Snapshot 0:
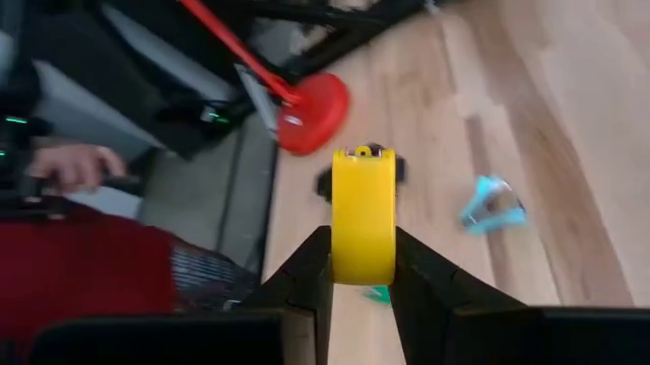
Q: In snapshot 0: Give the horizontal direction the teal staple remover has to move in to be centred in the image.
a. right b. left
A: b.
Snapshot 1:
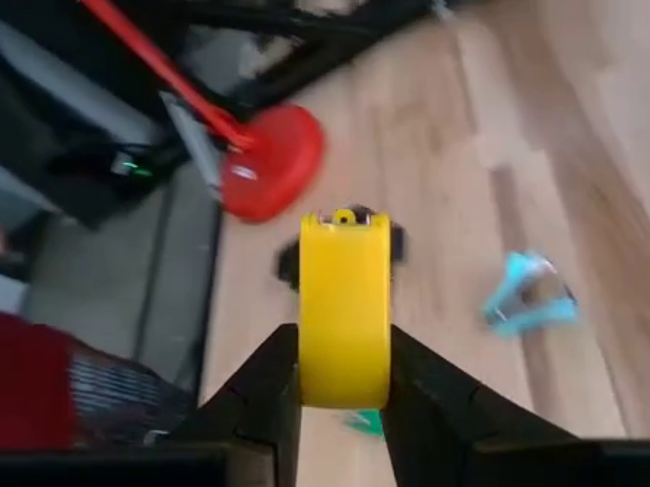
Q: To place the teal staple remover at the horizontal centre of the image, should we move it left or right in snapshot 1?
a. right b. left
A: b.
